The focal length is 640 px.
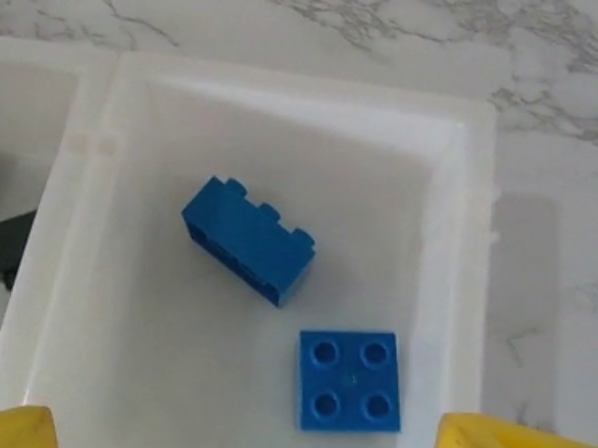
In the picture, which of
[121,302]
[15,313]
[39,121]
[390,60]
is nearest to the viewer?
[15,313]

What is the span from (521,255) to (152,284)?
15.0 cm

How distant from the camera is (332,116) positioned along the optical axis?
198mm

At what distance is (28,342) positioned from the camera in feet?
0.55

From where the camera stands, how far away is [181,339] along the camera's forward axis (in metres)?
0.25

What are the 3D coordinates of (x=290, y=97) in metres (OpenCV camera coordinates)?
(-0.003, -0.039, 0.196)

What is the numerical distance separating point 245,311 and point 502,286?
103 mm

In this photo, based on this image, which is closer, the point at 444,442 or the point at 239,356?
the point at 444,442

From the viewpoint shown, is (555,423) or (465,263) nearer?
(465,263)

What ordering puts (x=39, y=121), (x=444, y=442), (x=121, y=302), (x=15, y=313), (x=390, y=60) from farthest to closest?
1. (x=390, y=60)
2. (x=39, y=121)
3. (x=121, y=302)
4. (x=15, y=313)
5. (x=444, y=442)

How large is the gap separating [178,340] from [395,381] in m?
0.09

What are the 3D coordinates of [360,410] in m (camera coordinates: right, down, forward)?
(0.019, 0.058, 0.203)

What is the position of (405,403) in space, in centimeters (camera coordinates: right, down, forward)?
(3.5, 5.9, 21.5)

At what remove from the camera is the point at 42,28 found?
0.29m

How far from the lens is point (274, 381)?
24.4 cm

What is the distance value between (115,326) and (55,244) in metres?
0.04

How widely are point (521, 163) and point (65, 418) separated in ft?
0.68

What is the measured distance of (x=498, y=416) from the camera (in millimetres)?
247

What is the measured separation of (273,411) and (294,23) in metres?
0.18

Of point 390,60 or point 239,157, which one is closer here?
point 239,157

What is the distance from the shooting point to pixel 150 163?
210 millimetres

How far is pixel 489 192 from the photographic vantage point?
19.1cm

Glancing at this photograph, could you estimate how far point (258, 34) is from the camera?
0.975ft
